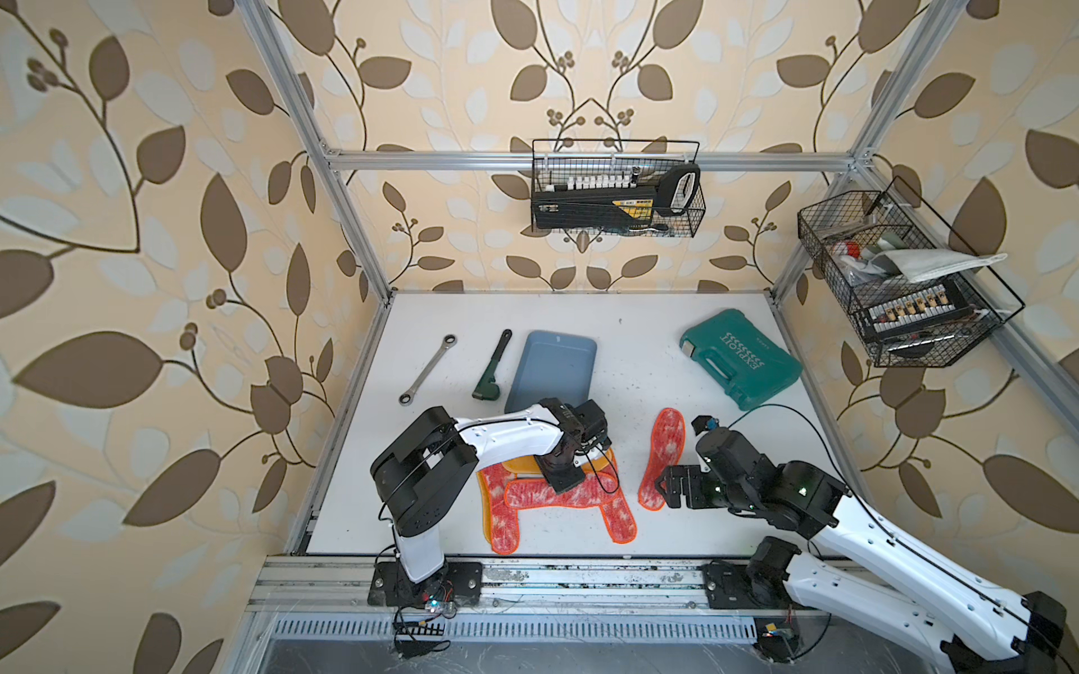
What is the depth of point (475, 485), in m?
0.870
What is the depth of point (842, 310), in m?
0.774
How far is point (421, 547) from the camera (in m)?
0.572
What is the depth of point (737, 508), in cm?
60.8
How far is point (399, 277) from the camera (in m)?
1.238
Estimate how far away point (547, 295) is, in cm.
125.7
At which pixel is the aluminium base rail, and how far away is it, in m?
(525, 599), 0.743 m
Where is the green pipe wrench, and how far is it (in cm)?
(488, 388), 101.1 cm
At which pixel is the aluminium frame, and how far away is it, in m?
(376, 282), 1.206 m
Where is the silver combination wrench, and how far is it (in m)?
(406, 399), 1.002 m
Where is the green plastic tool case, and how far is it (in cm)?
(755, 370), 99.9 cm
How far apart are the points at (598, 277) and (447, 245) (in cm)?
44.1
